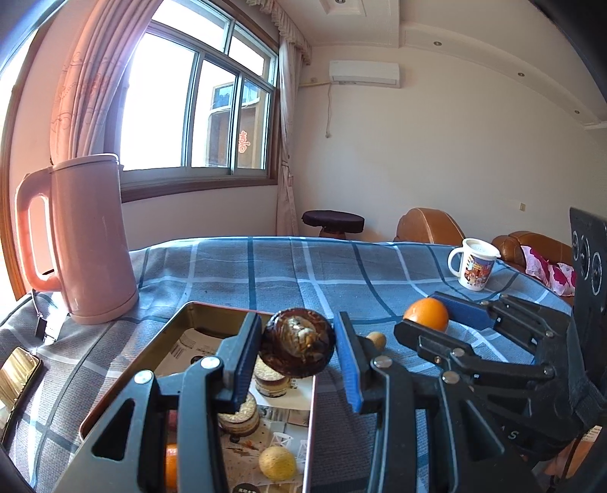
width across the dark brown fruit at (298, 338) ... 0.037 m
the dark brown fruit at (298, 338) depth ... 0.107 m
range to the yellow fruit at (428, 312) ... 0.138 m
